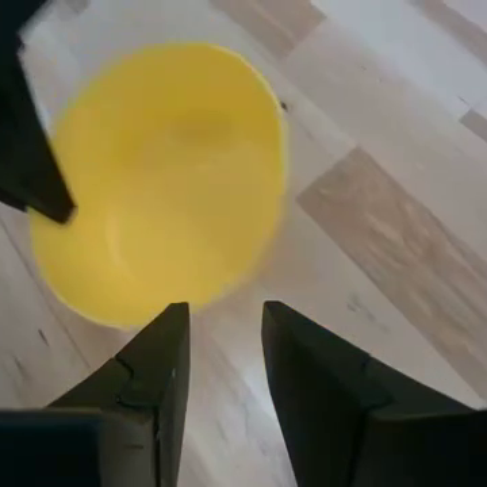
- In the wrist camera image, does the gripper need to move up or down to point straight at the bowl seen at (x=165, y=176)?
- up
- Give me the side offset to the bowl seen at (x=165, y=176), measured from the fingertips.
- left by 0.9 in
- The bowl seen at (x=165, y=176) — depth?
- approx. 8.5 in
